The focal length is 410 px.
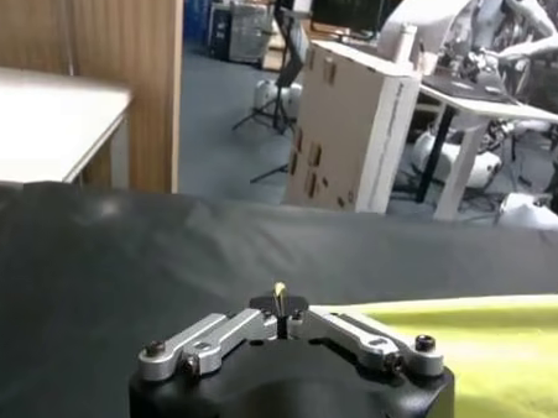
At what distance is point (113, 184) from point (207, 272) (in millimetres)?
765

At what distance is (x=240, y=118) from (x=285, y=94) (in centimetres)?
45.8

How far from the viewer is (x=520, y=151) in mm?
3915

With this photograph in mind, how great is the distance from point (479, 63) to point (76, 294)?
105.35 inches

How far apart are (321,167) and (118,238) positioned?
3.809 ft

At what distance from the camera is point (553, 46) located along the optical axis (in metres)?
2.308

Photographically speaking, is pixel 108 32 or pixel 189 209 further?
pixel 108 32

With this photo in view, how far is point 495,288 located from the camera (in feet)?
1.430

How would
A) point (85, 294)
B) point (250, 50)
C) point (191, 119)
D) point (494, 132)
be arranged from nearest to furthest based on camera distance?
point (85, 294)
point (494, 132)
point (191, 119)
point (250, 50)

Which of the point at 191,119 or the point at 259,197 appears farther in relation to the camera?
the point at 191,119

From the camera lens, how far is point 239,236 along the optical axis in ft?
1.451

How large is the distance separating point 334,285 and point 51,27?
113.6cm

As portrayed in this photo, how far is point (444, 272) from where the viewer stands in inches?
17.52

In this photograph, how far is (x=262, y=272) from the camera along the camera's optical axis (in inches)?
15.55

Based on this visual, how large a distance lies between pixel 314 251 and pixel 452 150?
2632 millimetres

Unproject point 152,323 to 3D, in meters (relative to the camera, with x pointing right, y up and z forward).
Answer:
(-0.100, -0.090, 0.316)

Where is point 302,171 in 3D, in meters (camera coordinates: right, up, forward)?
(0.096, 0.158, 1.711)

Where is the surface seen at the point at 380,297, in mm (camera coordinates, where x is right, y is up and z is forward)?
(96, -84, 391)

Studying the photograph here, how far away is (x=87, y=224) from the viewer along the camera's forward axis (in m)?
0.415

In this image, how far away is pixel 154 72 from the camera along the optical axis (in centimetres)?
90.8

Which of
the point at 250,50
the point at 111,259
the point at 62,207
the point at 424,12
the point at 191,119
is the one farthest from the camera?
the point at 250,50

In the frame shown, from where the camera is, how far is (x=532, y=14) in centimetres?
233.2

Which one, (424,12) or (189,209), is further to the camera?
(424,12)
